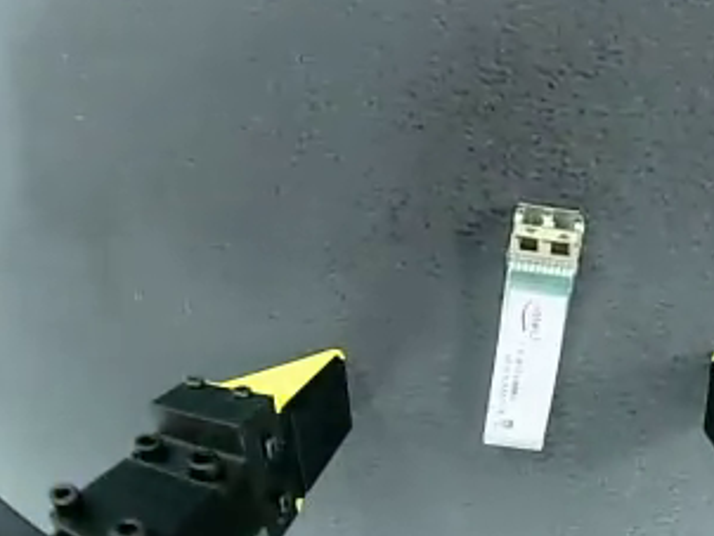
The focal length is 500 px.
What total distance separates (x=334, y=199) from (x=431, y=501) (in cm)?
8.2

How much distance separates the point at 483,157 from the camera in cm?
9.7

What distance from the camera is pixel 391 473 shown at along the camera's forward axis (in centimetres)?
12.5

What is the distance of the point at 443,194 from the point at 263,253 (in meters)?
0.046

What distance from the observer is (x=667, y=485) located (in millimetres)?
101

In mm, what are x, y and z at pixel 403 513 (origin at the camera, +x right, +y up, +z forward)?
(8, -69, 128)

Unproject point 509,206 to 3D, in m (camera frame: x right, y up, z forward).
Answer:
(0.031, 0.012, 0.098)

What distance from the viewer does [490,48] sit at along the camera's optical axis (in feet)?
0.298

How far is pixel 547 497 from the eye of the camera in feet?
0.369

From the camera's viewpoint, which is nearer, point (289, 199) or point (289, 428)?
point (289, 428)

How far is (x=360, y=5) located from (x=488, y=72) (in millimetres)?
32

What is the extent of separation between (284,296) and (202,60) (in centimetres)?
6.1

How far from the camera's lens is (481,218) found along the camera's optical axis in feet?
0.329

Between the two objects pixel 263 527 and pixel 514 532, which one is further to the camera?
pixel 514 532

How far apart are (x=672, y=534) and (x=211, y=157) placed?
15.7cm

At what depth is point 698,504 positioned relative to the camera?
0.328ft

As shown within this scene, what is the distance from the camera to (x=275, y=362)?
12.8 centimetres

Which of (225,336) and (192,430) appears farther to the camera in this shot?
(225,336)

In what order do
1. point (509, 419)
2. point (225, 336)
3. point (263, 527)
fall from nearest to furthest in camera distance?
1. point (263, 527)
2. point (509, 419)
3. point (225, 336)

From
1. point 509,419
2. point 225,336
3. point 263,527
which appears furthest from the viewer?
point 225,336

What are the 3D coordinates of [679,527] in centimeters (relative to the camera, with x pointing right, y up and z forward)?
(7.9, -7.8, 10.3)

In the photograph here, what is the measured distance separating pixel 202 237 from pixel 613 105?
0.102m

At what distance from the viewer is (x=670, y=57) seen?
7.8 centimetres
